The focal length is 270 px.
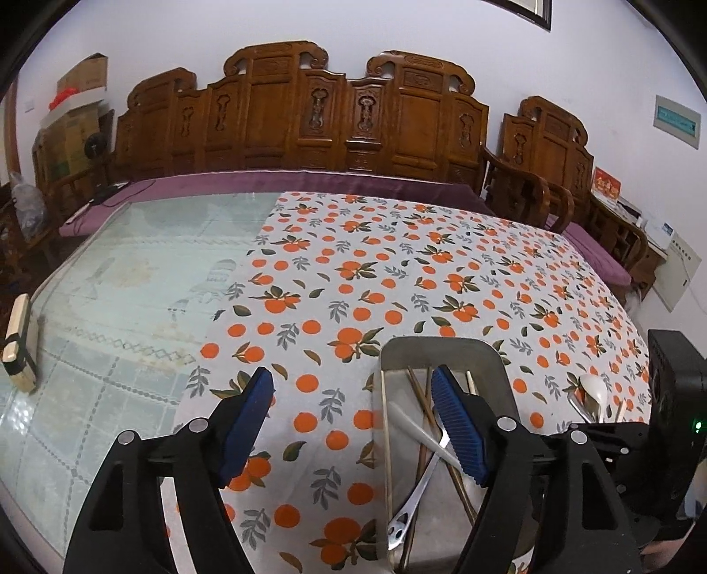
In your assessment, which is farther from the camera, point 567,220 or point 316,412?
point 567,220

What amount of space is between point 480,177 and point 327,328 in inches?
47.58

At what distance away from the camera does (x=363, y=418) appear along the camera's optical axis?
0.235m

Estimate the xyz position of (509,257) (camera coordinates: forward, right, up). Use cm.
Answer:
(49.0, 32.3, 8.9)

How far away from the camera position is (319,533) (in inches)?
6.02

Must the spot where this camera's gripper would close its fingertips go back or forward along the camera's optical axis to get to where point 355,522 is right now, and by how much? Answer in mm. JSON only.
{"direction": "forward", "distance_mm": 33}

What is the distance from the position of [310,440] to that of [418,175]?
4.025 ft

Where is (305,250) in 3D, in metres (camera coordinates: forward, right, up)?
(0.429, -0.076, 0.081)

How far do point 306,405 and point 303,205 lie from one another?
17.73 inches

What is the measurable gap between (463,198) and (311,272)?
3.099 ft

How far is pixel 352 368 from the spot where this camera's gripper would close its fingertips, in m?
0.150

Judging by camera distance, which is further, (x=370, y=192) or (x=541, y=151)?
(x=541, y=151)

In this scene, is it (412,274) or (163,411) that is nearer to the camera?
(163,411)

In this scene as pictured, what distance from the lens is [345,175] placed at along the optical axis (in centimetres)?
108.8

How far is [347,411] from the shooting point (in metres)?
0.239

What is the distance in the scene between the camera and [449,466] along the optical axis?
7.88 inches

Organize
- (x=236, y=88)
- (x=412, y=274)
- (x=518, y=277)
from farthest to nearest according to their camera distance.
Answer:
(x=236, y=88), (x=518, y=277), (x=412, y=274)

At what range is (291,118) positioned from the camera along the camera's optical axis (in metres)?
1.030

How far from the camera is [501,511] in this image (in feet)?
0.142

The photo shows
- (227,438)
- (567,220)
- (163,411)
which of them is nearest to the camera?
(227,438)

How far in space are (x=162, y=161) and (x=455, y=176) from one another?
5.058ft

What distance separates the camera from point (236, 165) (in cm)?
112.0

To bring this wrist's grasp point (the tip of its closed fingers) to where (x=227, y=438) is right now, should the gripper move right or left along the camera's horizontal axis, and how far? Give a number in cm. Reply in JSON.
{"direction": "left", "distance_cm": 3.9}

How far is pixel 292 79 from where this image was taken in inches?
36.61

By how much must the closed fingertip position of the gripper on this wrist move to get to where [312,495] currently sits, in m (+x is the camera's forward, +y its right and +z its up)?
(0.047, -0.033, -0.123)

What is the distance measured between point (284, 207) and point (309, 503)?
1.747 ft

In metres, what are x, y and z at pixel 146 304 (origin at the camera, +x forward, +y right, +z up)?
(0.313, -0.301, -0.006)
